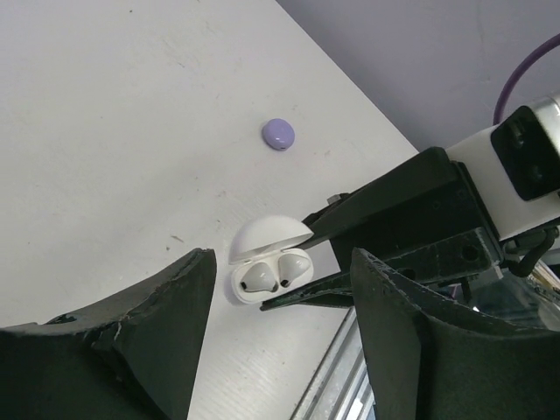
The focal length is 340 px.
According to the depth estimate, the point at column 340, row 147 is 59.4 cm from the camera.
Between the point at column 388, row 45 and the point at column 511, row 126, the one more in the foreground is the point at column 511, row 126.
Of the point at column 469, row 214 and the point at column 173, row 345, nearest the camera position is the point at column 173, row 345.
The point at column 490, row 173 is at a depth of 18.5 cm.
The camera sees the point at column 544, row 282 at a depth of 74.8 cm.
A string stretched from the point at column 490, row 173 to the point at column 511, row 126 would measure 3.0 cm.
